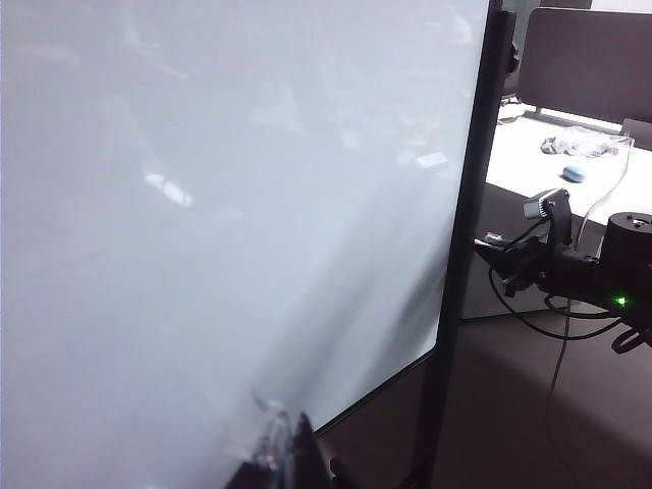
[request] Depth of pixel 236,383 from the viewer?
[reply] About 45.8 cm from the camera.
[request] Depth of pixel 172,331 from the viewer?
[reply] About 38.3 cm from the camera.
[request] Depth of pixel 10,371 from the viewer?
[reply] About 30.6 cm from the camera.
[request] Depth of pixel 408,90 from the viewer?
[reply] About 47.0 cm from the camera.
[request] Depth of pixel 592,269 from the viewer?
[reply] About 54.7 cm from the camera.
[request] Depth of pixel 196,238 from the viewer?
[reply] About 36.5 cm from the camera.
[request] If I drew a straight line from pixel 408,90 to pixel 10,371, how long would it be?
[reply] I'd say 41.0 cm.
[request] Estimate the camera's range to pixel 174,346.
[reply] Roughly 39.0 cm from the viewpoint.
